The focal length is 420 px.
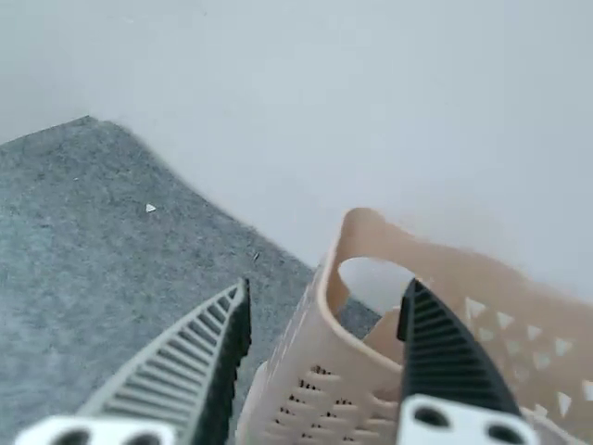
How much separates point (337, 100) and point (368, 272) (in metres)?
0.155

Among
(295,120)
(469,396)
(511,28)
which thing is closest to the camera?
(469,396)

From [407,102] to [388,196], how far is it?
0.080 metres

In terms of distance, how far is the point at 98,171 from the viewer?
15.04 inches

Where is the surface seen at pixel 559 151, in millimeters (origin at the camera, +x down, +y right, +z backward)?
(-51, 180, -287)

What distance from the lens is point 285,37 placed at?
1.135 feet

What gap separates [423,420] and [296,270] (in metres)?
0.305

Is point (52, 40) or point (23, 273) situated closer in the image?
point (23, 273)

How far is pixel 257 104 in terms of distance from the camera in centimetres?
38.1

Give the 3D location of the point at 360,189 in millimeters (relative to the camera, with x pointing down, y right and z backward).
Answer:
(-32, 57, -372)

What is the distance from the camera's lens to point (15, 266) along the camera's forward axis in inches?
11.90

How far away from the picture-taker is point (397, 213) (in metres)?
0.367

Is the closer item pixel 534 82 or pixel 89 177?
pixel 534 82

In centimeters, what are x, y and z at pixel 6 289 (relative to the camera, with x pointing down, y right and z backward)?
(4.4, -20.1, -29.0)

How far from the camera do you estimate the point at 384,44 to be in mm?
313

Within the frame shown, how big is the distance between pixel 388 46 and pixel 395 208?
13.1 cm

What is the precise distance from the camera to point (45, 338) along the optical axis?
0.277 metres

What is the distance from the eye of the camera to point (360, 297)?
15.73 inches

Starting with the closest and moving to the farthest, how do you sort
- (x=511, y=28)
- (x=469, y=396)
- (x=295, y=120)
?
1. (x=469, y=396)
2. (x=511, y=28)
3. (x=295, y=120)

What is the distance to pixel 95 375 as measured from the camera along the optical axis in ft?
0.898

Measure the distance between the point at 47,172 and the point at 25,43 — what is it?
0.646ft
